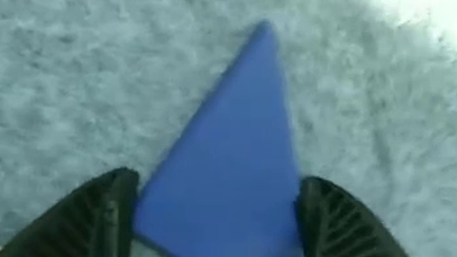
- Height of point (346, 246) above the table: 2 cm
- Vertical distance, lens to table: 11 cm
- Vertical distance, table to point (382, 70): 0 cm
